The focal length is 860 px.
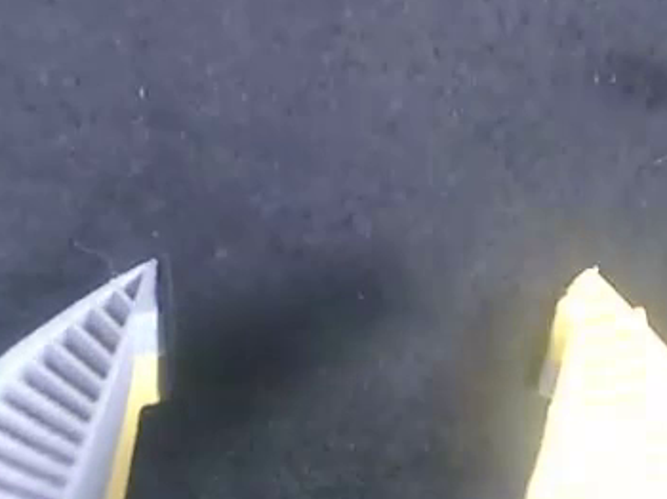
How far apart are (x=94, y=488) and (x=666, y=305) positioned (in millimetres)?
119

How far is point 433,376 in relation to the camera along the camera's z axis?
0.524 feet

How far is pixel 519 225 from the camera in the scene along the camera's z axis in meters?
0.156

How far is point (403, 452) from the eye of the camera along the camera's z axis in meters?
0.162

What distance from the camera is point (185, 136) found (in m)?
0.134

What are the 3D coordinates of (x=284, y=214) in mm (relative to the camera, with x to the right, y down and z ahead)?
(-8, -6, 142)

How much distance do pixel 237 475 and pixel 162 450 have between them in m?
0.014

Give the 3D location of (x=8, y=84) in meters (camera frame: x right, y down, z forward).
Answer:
(-0.048, -0.024, 0.124)

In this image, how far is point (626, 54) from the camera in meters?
0.152

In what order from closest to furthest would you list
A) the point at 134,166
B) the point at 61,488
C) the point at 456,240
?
1. the point at 61,488
2. the point at 134,166
3. the point at 456,240

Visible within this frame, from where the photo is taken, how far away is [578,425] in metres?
0.100

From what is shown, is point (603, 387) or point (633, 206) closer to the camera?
point (603, 387)

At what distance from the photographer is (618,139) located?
6.17 inches

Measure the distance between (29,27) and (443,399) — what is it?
0.096 meters

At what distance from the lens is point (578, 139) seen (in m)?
0.154

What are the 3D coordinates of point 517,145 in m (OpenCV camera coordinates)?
(0.032, -0.018, 0.151)

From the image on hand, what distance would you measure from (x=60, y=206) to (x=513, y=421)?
0.304ft

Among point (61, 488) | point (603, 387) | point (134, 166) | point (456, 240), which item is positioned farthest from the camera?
point (456, 240)

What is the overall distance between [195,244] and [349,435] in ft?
0.152

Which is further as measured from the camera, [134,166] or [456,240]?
[456,240]

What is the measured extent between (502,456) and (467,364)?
0.021 m

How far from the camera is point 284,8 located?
0.435 feet

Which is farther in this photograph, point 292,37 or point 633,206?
point 633,206
